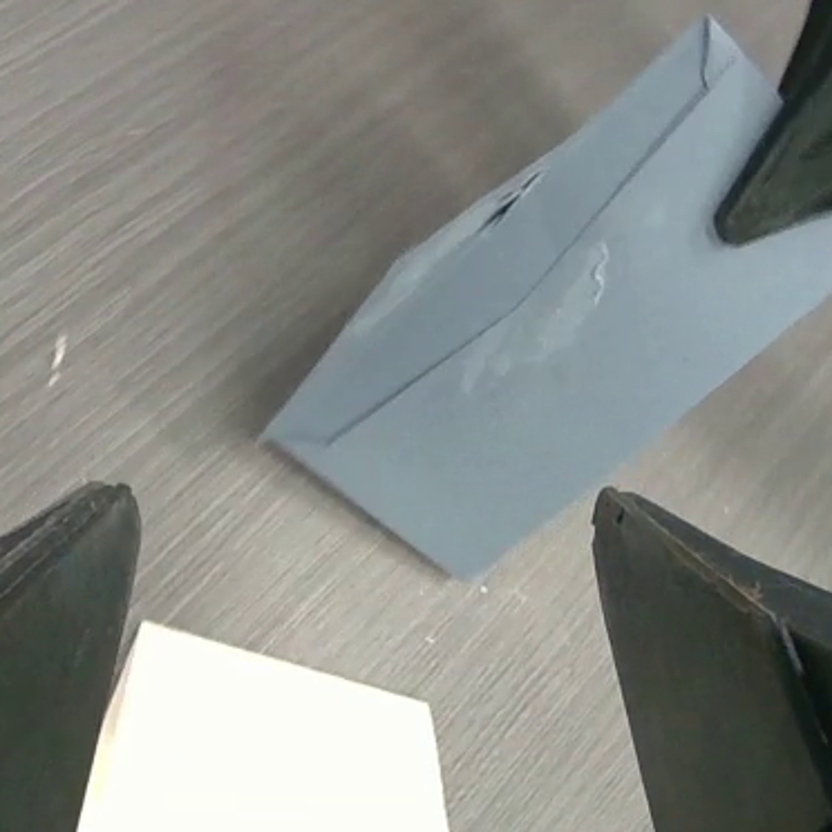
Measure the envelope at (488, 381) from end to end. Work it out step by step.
Real size ~ 19.5 cm
Edges: (349, 498), (734, 178)
Size in the image = sqrt((734 - 349)**2 + (498 - 178)**2) = 501 px
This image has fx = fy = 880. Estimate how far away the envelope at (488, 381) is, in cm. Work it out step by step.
Distance = focal length * real size / size in the image = 880 * 19.5 / 501 = 34.3 cm
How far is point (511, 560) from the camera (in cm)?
41.4
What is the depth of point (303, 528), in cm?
38.6
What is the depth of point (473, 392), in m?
0.34
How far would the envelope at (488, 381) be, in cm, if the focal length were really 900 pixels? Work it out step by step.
Distance = focal length * real size / size in the image = 900 * 19.5 / 501 = 35.0 cm
